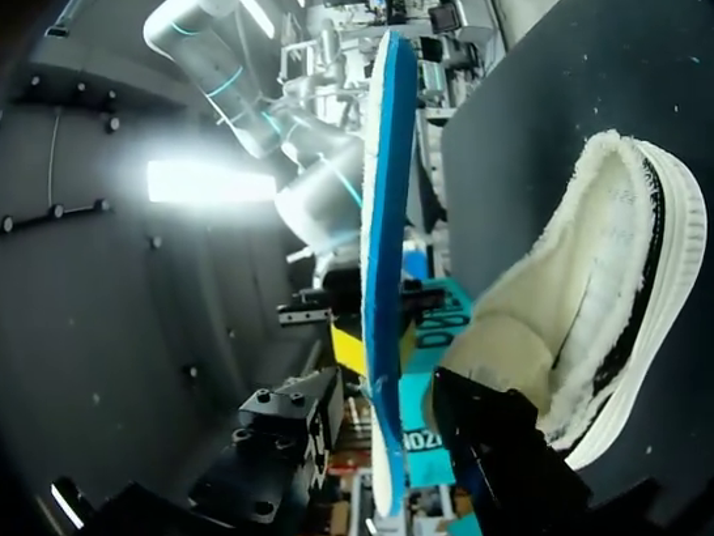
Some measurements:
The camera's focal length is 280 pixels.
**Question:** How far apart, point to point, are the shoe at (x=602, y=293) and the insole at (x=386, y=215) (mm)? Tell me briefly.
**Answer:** Just about 169 millimeters.

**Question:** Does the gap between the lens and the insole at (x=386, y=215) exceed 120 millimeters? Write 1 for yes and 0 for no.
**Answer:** 0

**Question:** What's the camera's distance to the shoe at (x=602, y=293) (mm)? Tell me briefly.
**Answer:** 132 millimeters.

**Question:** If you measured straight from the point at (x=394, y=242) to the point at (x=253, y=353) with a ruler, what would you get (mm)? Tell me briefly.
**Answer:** Approximately 4234 millimeters.

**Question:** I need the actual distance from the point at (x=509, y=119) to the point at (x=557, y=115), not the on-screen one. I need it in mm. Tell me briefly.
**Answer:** Somewhere around 104 millimeters.

